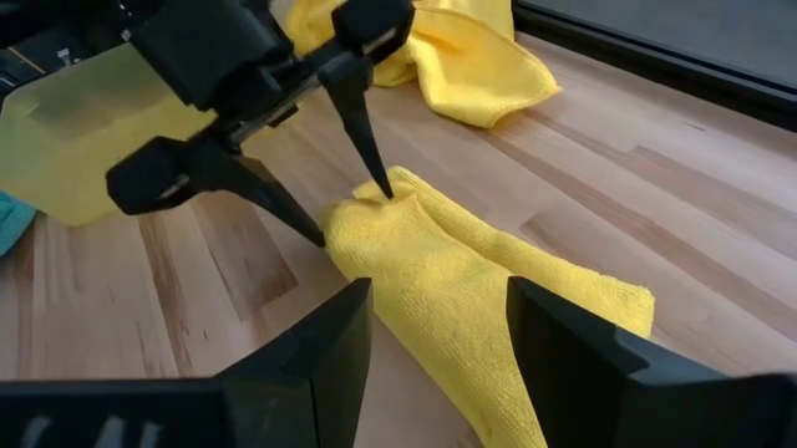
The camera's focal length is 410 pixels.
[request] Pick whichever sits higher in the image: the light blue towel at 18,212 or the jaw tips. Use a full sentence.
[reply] In the image, the light blue towel at 18,212 appears higher than the jaw tips.
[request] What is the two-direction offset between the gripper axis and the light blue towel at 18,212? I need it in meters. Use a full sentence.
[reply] The in-plane displacement from the gripper axis to the light blue towel at 18,212 amounts to 0.354m to the left and 0.058m down.
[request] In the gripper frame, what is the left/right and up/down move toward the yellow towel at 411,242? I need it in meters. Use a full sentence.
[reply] The in-plane displacement from the gripper axis to the yellow towel at 411,242 amounts to 0.007m to the left and 0.042m down.
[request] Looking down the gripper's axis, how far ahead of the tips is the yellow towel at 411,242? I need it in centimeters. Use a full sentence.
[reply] Moving straight along its axis, the tool tip reaches the level of the yellow towel at 411,242 after 13.4cm.
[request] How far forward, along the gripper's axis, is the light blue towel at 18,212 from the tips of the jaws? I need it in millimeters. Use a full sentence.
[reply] The gripper's remaining advance to be level with the light blue towel at 18,212 is 240mm.
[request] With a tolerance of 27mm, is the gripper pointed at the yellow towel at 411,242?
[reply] no
